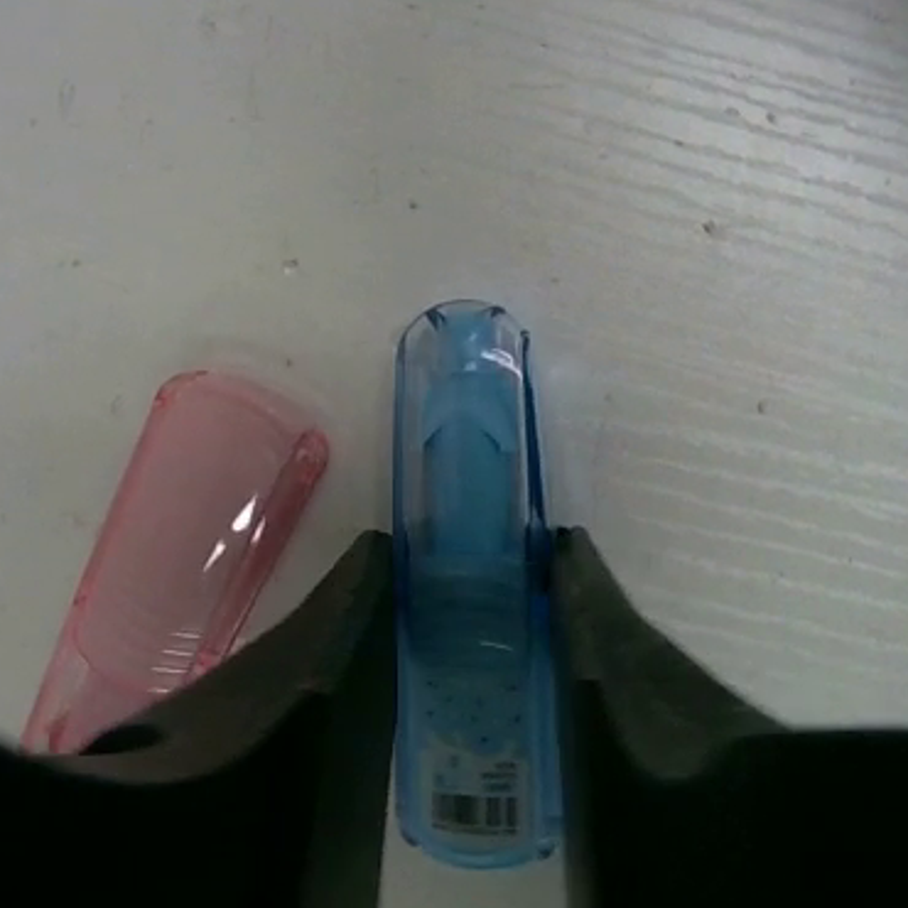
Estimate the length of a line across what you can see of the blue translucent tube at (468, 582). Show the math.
True size ≈ 8.1 cm
Endpoints: (456, 302), (482, 866)
Size in the image = √((482 - 456)² + (866 - 302)²) = 565 px
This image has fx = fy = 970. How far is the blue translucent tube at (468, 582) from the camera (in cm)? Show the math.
Distance = focal length · true size / size in the image = 970 · 8.1 / 565 = 13.9 cm
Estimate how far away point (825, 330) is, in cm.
14.5
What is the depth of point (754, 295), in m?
0.146
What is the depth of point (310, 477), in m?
0.152
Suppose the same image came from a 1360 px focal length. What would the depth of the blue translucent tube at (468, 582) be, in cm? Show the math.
Distance = focal length · true size / size in the image = 1360 · 8.1 / 565 = 19.5 cm
